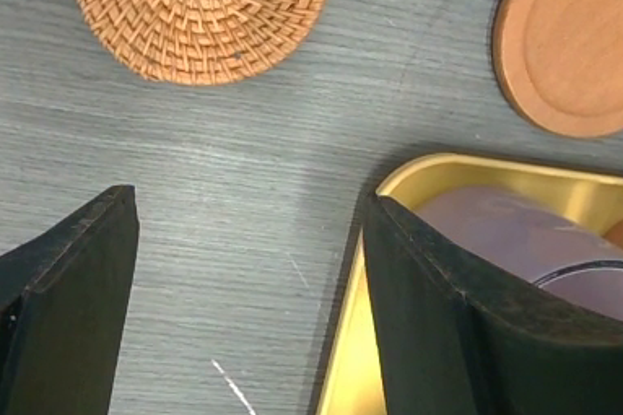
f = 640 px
After the gripper moves 30cm in its pointing direction, are the fingertips beyond the point level with the larger orange-brown wooden coaster at (x=594, y=21)?
Yes.
is the larger orange-brown wooden coaster at (x=594, y=21) sitting to the left of the fingers?
No.
